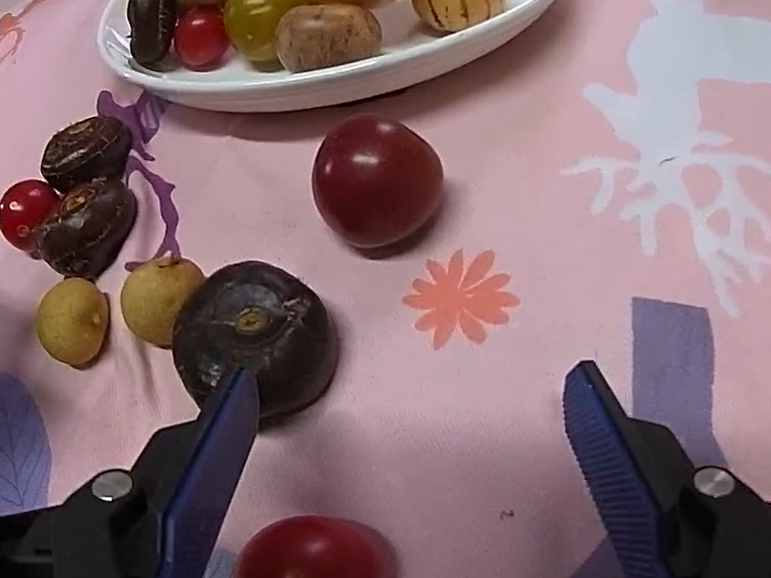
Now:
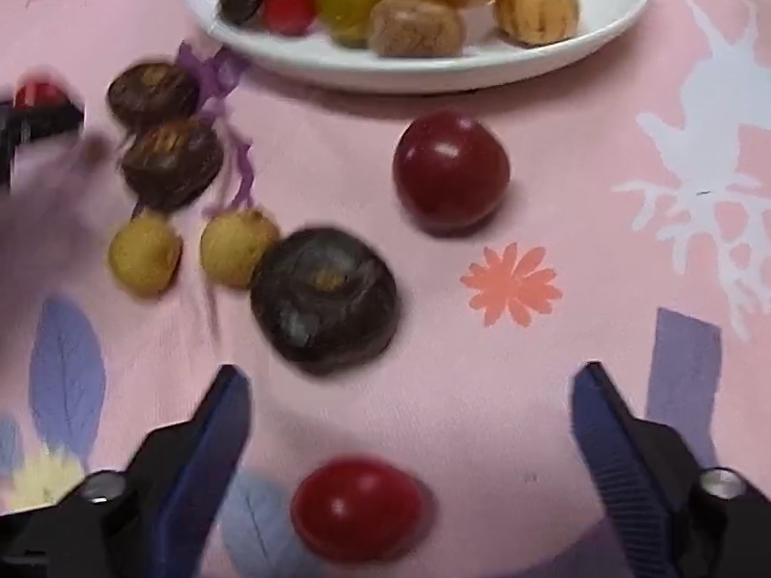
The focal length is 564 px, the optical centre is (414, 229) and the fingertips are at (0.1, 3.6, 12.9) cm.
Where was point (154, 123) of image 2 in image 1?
[70, 183]
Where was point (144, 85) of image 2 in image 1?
[63, 144]
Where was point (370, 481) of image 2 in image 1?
[321, 545]
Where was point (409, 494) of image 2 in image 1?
[367, 552]
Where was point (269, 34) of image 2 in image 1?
[183, 69]
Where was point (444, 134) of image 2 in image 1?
[361, 142]
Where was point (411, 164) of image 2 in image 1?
[329, 180]
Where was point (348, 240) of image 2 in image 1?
[270, 275]
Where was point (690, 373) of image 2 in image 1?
[677, 365]
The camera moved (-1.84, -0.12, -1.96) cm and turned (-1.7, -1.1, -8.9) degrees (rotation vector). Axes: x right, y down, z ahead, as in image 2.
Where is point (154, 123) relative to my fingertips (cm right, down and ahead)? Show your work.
Match in image 1: (70, 183)
Lens distortion: too large to triangulate
Depth by eye ≈ 22.5 cm
Right of the camera ≈ -11.4 cm
Down from the camera ≈ -4.6 cm
From the fingertips = (right, down, depth) - fingertips = (-11.4, -4.6, 22.5) - (0.1, 3.6, 12.9) = (-11.5, -8.2, 9.6) cm
Would closing now pinch that exact spot? no
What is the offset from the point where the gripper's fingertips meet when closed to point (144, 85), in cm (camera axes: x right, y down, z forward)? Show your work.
Match in image 1: (63, 144)
Lens distortion: too large to triangulate
Depth by eye ≈ 22.8 cm
Right of the camera ≈ -12.2 cm
Down from the camera ≈ -6.5 cm
From the fingertips = (right, down, depth) - fingertips = (-12.2, -6.5, 22.8) - (0.1, 3.6, 12.9) = (-12.3, -10.1, 9.9) cm
Would closing now pinch that exact spot? no
